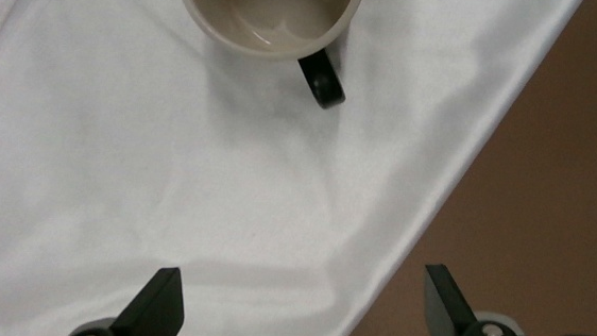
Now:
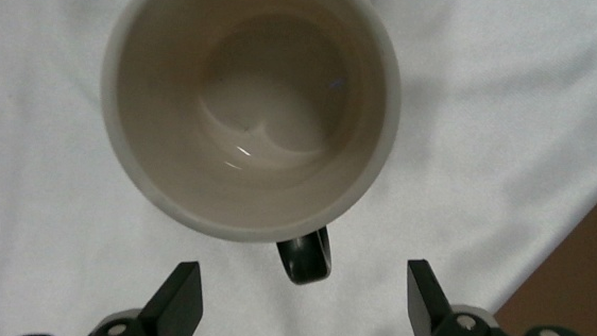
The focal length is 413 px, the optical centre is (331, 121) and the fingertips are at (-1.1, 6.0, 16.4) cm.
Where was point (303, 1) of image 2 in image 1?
out of view
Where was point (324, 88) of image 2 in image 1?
out of view
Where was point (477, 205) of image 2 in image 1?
[458, 61]
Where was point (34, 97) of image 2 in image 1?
[117, 29]
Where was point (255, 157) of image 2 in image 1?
[282, 46]
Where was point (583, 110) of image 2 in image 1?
out of view
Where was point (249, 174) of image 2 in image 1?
[278, 52]
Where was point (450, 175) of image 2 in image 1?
[433, 42]
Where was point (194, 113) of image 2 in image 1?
[234, 19]
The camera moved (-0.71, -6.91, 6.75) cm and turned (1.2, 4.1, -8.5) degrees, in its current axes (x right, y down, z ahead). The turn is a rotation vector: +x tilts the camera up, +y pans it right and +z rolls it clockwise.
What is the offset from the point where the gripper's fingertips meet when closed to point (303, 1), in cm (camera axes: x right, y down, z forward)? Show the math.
In image 1: out of view, so can't triangulate
Depth by eye ~ 18.2 cm
Right of the camera = (x - centre x) * depth / focal length = (303 - 331) * 18.2 / 413 = -1.2 cm
Down from the camera = (y - centre y) * depth / focal length = (1 - 121) * 18.2 / 413 = -5.3 cm
Offset = (right, down, depth) - fingertips = (-1.2, -5.3, 18.2) - (-1.1, 6.0, 16.4) = (-0.1, -11.3, 1.8) cm
Between the fingers? no
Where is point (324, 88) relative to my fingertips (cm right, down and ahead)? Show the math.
In image 1: out of view, so can't triangulate
Depth by eye ~ 21.2 cm
Right of the camera = (x - centre x) * depth / focal length = (324 - 331) * 21.2 / 413 = -0.4 cm
Down from the camera = (y - centre y) * depth / focal length = (88 - 121) * 21.2 / 413 = -1.7 cm
Offset = (right, down, depth) - fingertips = (-0.4, -1.7, 21.2) - (-1.1, 6.0, 16.4) = (0.7, -7.7, 4.8) cm
Between the fingers? no
